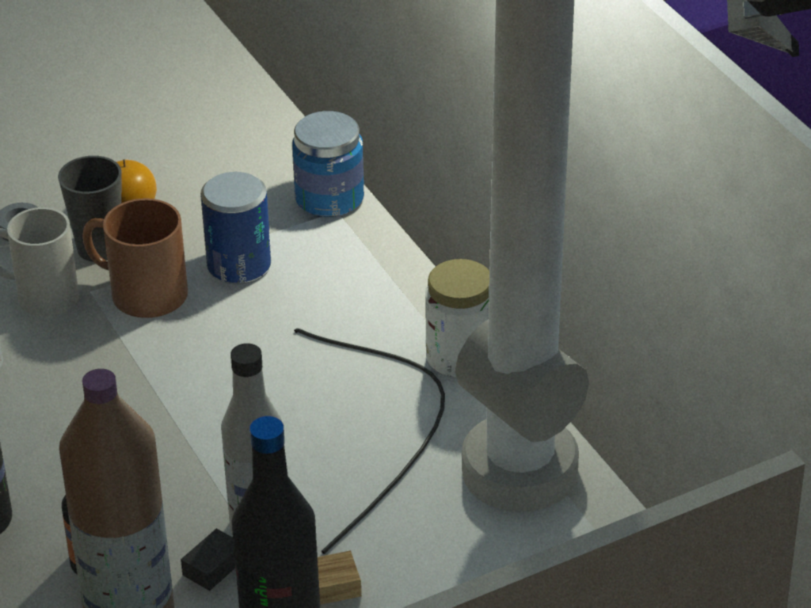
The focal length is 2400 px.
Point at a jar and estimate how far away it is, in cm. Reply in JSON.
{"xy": [454, 309], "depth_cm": 253.4}
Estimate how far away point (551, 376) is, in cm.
234.0
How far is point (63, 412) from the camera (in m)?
2.565
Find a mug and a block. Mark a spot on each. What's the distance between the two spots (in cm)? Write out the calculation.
Mug: pixel (142, 256), depth ≈ 262.7 cm
Block: pixel (338, 577), depth ≈ 234.0 cm
Gap across the image ≈ 38.9 cm
Depth gap = 262.7 − 234.0 = 28.7 cm
Distance = √(gap across the image² + depth gap²) = √(38.9² + 28.7²) = 48.3 cm
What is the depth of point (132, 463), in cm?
215.9
